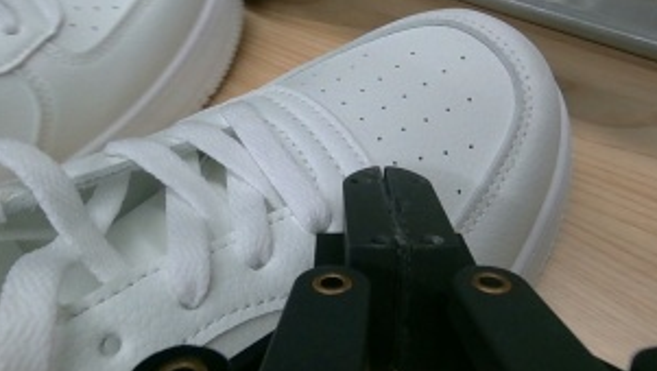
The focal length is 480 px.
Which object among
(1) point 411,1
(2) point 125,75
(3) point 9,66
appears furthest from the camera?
(1) point 411,1

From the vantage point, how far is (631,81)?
0.590 feet

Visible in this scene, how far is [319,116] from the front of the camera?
148 millimetres

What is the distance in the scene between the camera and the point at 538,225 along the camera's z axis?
0.132 metres

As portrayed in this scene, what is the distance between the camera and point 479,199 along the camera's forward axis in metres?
0.114

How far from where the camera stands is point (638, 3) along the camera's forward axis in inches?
7.56

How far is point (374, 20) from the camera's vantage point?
230 mm

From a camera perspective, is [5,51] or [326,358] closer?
[326,358]

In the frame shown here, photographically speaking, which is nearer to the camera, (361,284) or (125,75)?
(361,284)

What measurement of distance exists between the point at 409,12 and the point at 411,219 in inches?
6.70

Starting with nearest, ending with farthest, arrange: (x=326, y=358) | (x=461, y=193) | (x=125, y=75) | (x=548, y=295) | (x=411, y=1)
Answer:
(x=326, y=358)
(x=461, y=193)
(x=548, y=295)
(x=125, y=75)
(x=411, y=1)

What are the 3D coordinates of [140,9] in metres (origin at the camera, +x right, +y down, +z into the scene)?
(-0.076, -0.071, 0.194)

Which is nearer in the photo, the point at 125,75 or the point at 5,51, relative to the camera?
the point at 5,51

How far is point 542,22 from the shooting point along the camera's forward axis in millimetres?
202

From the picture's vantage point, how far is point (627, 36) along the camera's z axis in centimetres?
18.5

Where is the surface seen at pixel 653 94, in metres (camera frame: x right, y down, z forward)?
(0.124, -0.034, 0.175)

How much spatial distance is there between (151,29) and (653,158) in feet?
0.651

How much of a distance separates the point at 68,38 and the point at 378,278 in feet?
0.544

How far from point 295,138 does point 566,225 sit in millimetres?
98

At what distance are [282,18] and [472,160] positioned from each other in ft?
0.539

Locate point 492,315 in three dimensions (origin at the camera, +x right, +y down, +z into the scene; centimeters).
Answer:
(2.2, 1.8, 6.3)

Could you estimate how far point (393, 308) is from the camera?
0.078 metres

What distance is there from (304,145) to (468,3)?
0.451ft
